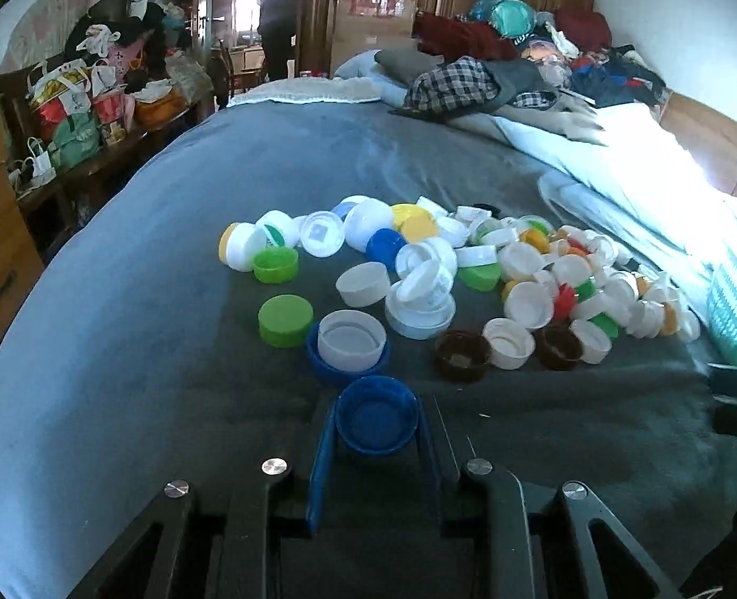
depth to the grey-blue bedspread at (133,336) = 154 millimetres
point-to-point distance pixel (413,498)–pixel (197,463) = 89 millimetres
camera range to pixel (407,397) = 115 millimetres
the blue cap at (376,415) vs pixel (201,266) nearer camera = the blue cap at (376,415)
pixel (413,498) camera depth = 109 millimetres
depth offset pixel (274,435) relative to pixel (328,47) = -1153 millimetres
